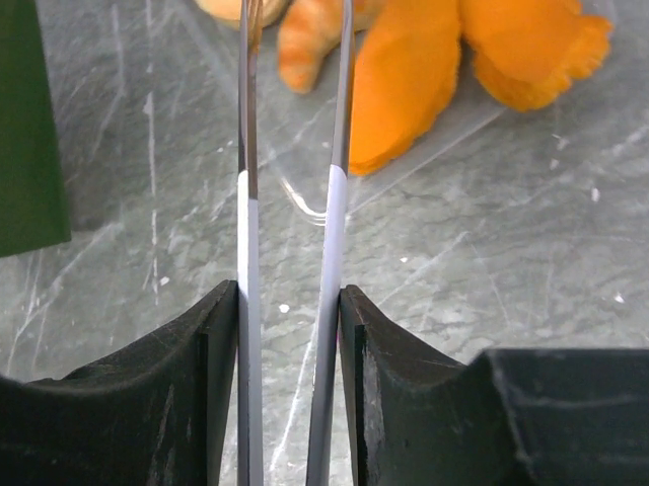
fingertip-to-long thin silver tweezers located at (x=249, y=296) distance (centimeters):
2
